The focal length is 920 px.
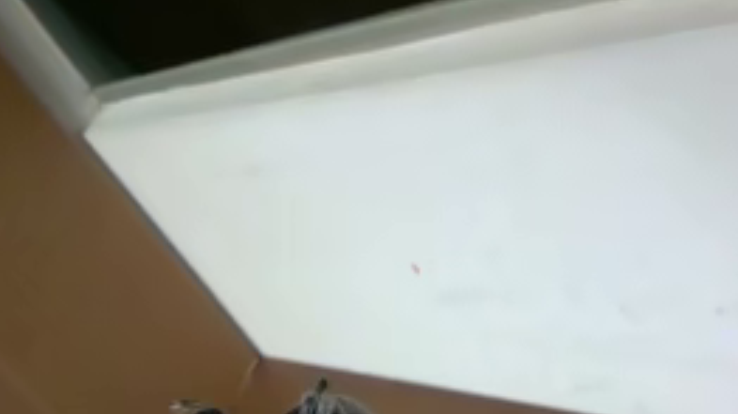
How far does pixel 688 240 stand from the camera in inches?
22.87

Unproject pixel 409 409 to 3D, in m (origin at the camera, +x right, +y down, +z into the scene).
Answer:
(0.036, 0.195, 0.908)

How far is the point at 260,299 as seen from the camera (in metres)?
0.99

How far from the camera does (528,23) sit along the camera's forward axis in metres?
0.54

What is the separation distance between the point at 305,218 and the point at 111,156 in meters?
0.26

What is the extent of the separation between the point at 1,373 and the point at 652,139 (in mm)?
656

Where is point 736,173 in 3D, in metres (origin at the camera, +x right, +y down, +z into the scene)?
(0.196, -0.019, 0.523)

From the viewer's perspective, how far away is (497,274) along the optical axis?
0.71 m

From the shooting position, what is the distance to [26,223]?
0.90m

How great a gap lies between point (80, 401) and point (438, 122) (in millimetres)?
534

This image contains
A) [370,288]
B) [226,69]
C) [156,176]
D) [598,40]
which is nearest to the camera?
[598,40]

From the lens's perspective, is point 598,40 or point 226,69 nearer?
point 598,40

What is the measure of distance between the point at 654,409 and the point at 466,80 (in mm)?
316

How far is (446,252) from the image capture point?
0.73 meters

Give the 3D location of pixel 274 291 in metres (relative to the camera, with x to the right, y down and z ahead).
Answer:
(-0.101, 0.088, 0.959)

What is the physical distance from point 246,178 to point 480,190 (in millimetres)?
252

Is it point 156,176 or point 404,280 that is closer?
point 404,280

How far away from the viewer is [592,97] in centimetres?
53.8

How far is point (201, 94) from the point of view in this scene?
2.579 feet

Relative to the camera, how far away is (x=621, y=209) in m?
0.59

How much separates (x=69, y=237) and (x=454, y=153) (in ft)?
1.56

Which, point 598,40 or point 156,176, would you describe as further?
point 156,176

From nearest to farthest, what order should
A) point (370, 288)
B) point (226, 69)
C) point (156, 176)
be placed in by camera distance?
point (226, 69) → point (370, 288) → point (156, 176)
